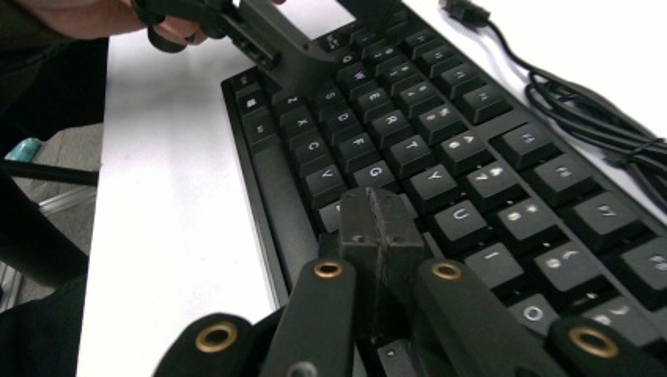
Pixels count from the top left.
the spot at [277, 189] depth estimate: 6 inches
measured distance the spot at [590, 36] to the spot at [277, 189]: 8 inches
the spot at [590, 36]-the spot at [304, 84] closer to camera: the spot at [304, 84]
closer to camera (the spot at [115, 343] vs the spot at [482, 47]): the spot at [115, 343]
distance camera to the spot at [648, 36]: 7 inches
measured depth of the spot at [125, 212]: 7 inches
